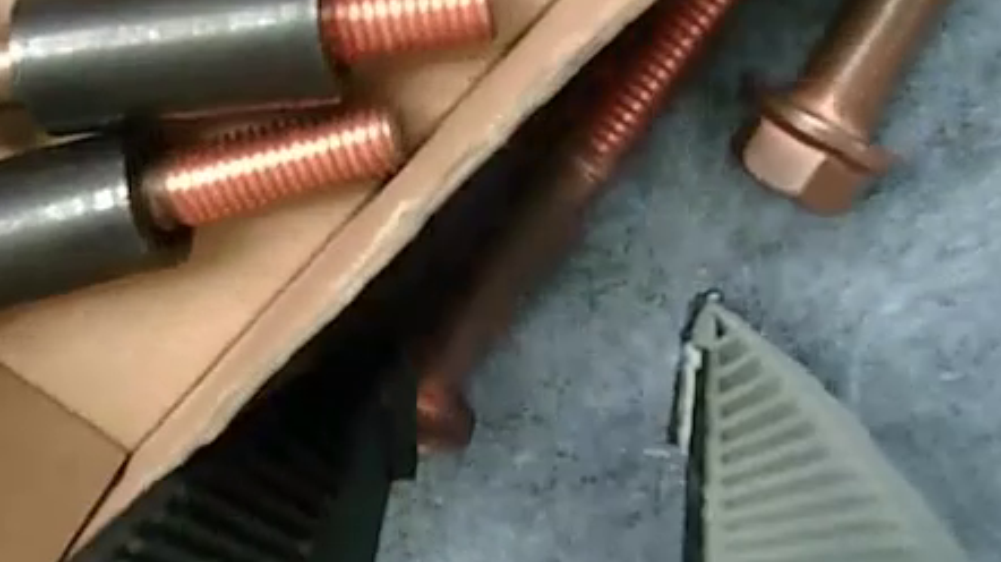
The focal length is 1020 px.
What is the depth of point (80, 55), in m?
0.107
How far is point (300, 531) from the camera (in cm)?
9.4
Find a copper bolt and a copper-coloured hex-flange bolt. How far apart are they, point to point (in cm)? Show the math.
Copper bolt: pixel (202, 184), depth ≈ 11.4 cm
Copper-coloured hex-flange bolt: pixel (811, 150), depth ≈ 11.8 cm
Offset in the image plane ≈ 6.9 cm
Depth offset = 11.8 - 11.4 = 0.4 cm
Straight-line distance = √(offset in the image plane² + depth offset²) = √(6.9² + 0.4²) = 6.9 cm
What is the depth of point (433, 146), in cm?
11.1
